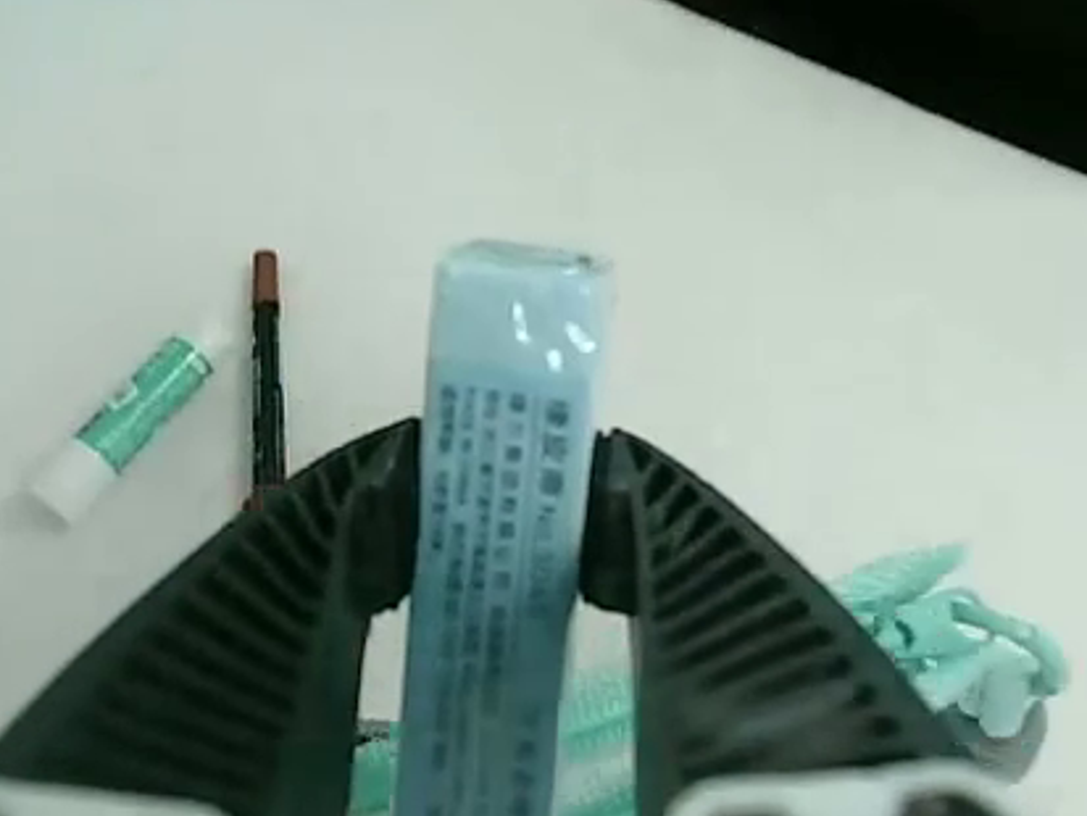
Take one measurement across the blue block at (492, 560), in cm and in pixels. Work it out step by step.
Real size: about 1.9 cm
Edges: (416, 553), (578, 569)
Size in pixels = sqrt((578 - 416)^2 + (569 - 553)^2) = 163 px
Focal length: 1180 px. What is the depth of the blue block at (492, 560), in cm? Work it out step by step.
Distance from the camera = focal length * real size / size in pixels = 1180 * 1.9 / 163 = 13.8 cm
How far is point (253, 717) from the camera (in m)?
0.09
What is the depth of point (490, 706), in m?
0.14
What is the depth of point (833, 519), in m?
0.38
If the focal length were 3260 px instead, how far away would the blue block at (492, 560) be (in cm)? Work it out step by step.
Distance from the camera = focal length * real size / size in pixels = 3260 * 1.9 / 163 = 38.0 cm
